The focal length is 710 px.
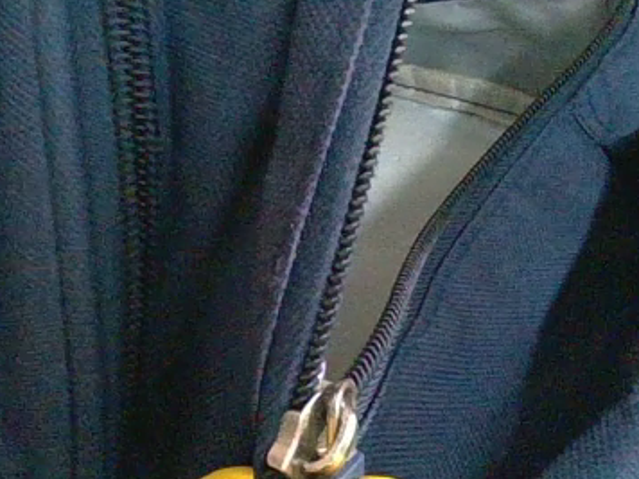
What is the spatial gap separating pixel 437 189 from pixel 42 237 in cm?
24.0

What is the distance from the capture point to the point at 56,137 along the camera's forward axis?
0.347 feet

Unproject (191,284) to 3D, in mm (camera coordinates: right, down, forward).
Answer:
(-20, 7, 110)

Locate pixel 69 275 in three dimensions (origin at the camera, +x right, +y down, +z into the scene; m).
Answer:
(-0.040, 0.006, 0.111)

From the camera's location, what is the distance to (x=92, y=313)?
4.45 inches

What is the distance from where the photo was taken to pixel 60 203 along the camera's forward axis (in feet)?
0.355

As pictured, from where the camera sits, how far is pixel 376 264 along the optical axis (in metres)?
0.309

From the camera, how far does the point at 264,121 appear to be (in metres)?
0.101

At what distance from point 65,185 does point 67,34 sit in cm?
2.2

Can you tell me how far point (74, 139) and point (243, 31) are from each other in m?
0.030

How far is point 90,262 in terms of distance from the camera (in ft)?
0.365

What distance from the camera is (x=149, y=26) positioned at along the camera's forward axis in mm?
103

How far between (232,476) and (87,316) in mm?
41

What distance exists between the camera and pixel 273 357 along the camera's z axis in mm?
89

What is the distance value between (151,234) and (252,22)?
37 millimetres

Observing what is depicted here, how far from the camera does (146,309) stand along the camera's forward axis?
11.6cm

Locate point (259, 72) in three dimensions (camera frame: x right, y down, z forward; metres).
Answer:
(-0.009, -0.024, 0.101)
